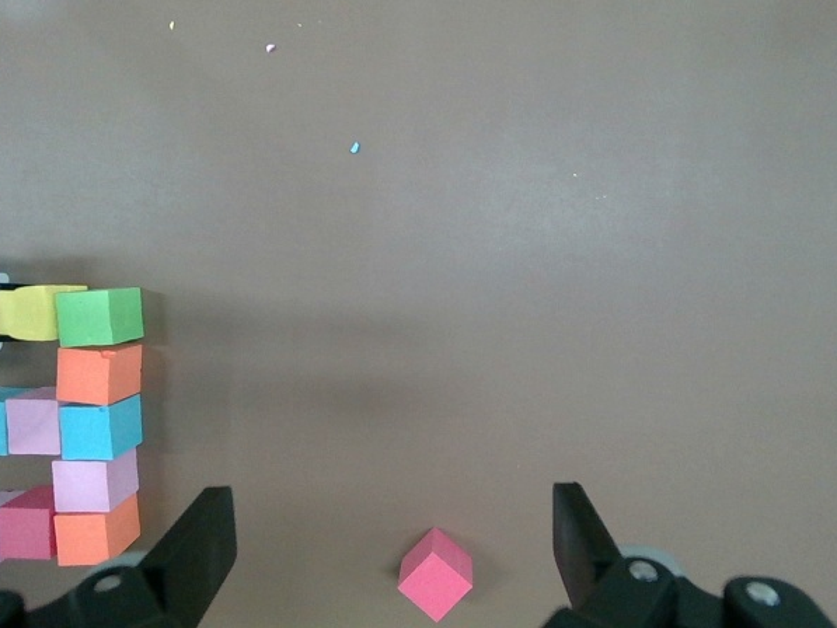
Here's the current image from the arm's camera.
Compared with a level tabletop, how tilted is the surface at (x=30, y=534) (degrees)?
1
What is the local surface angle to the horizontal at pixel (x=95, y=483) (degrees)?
2
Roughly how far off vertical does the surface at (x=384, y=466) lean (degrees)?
90
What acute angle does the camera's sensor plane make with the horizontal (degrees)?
8
